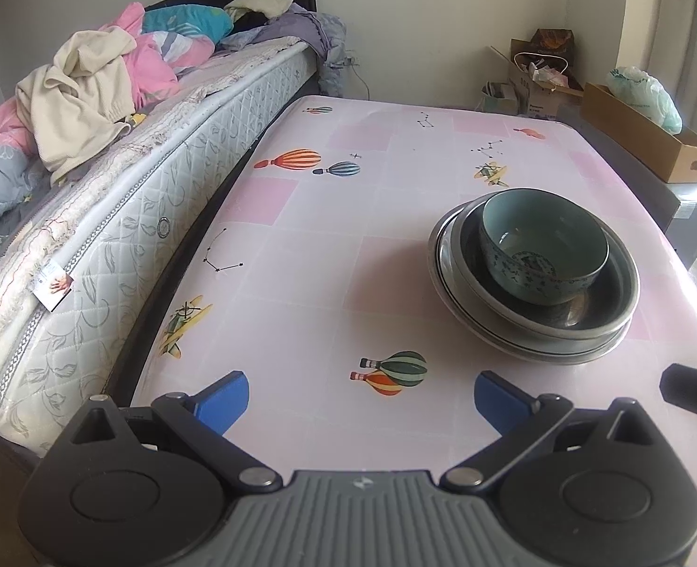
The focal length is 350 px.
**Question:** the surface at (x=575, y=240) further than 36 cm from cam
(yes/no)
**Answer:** No

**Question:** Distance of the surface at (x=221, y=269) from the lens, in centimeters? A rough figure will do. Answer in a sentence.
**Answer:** The surface at (x=221, y=269) is at a depth of 35 cm.

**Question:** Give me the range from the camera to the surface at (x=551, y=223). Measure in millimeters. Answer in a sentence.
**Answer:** The distance between the lens and the surface at (x=551, y=223) is 285 mm.

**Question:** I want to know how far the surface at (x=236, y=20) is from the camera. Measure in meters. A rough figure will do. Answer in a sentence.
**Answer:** The z-distance from the camera to the surface at (x=236, y=20) is 1.29 m.

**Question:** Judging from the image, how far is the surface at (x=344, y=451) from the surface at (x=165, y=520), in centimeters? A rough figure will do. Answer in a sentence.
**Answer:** distance from the surface at (x=344, y=451) to the surface at (x=165, y=520) is roughly 20 cm

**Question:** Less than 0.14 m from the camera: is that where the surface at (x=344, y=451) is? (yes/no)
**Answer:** No

